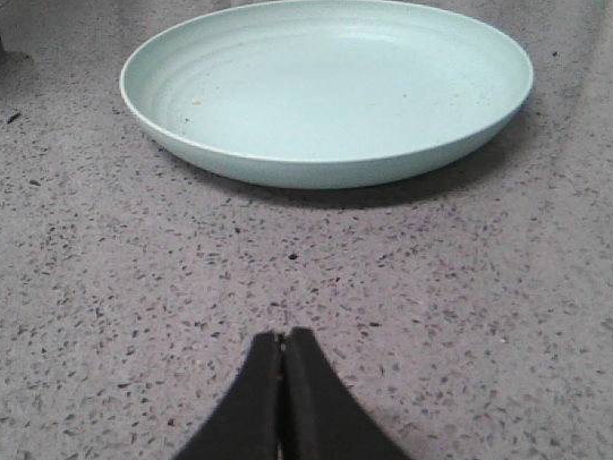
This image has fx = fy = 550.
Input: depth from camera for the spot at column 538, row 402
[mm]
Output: Depth: 157 millimetres.
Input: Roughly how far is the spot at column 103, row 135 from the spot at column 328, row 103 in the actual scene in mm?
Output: Somewhere around 119 millimetres.
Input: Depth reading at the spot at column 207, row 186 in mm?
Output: Close to 245 millimetres.
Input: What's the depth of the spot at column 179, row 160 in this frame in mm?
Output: Roughly 263 millimetres.
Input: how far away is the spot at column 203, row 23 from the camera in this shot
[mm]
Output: Roughly 338 millimetres.
